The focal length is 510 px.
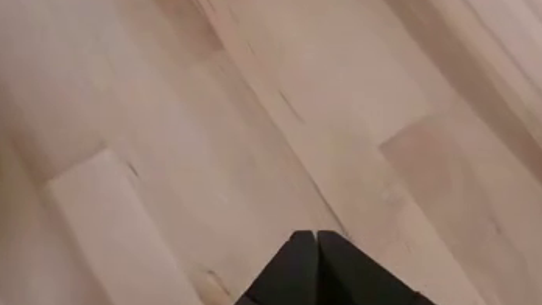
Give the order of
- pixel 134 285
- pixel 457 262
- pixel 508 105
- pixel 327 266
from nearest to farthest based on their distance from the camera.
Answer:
pixel 327 266 → pixel 134 285 → pixel 457 262 → pixel 508 105

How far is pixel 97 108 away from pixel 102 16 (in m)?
0.061

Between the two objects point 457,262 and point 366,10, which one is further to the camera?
point 366,10

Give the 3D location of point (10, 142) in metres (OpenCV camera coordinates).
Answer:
(-0.153, -0.006, 0.296)

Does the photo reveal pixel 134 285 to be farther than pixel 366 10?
No

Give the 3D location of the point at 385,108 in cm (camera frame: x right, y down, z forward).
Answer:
(7.3, -2.8, 32.4)

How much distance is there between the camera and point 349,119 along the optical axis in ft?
1.048

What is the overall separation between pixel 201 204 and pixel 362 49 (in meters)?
0.145

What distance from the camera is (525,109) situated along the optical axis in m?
0.333

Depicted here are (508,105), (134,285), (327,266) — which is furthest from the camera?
(508,105)

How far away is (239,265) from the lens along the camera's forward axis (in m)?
0.290

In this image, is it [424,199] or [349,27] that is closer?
[424,199]

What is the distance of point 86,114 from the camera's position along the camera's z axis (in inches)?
12.00

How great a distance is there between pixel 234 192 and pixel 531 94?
208 mm

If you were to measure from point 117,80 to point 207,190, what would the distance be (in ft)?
0.292

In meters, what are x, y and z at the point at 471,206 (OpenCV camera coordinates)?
(0.124, 0.034, 0.312)

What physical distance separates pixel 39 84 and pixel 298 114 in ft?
0.519

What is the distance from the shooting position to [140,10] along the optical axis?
32.6 cm

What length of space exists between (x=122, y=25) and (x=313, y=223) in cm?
17.2

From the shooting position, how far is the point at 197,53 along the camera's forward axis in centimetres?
32.1

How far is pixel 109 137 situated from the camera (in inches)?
11.91

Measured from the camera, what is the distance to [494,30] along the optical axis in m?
0.347

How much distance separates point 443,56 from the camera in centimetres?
33.8
